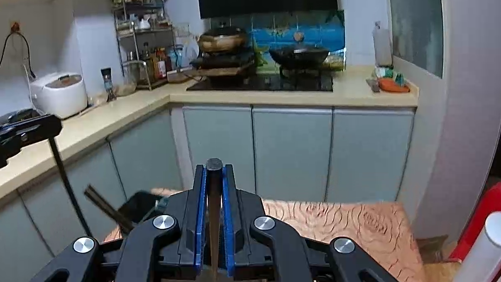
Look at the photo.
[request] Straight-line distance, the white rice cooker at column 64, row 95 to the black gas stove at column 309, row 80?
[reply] Between the white rice cooker at column 64, row 95 and the black gas stove at column 309, row 80, the distance is 120.7 cm.
